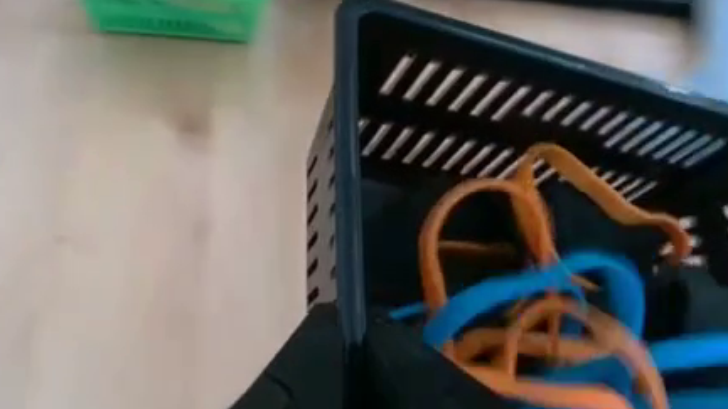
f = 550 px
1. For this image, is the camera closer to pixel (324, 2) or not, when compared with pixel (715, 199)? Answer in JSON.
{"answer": false}
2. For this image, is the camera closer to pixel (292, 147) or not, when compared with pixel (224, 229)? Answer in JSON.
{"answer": false}
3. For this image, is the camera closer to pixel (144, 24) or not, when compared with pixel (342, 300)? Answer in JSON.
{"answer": false}
